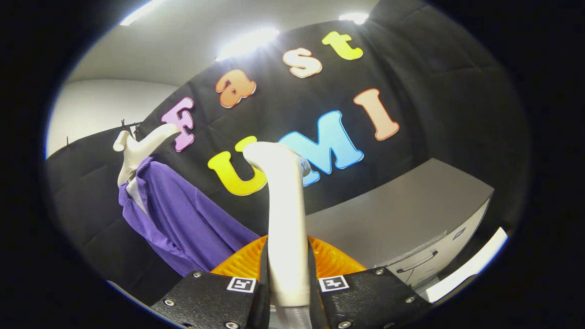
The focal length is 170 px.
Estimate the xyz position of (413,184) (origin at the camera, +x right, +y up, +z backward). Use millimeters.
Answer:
(382, -72, -420)

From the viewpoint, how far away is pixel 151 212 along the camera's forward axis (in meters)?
0.27

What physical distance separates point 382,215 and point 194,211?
0.47 metres

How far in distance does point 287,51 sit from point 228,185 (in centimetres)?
92.4

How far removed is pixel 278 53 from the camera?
0.73 meters

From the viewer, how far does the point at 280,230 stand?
4.31 inches

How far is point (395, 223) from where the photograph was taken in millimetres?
332

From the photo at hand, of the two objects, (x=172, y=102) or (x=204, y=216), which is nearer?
(x=204, y=216)

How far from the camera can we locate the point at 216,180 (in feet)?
2.78

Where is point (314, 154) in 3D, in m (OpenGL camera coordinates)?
(0.107, 0.056, -0.795)

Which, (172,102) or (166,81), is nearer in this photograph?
(172,102)

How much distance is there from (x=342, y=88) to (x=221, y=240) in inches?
34.12

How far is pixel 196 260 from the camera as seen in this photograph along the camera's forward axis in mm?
301

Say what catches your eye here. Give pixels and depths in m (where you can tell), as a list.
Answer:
- white mannequin [135, 151]
- garment steamer [286, 214]: 0.118 m

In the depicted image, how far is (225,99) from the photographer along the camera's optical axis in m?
0.79

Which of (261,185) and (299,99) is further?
(261,185)

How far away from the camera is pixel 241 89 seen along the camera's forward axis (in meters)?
0.77

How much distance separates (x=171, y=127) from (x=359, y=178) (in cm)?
81.2
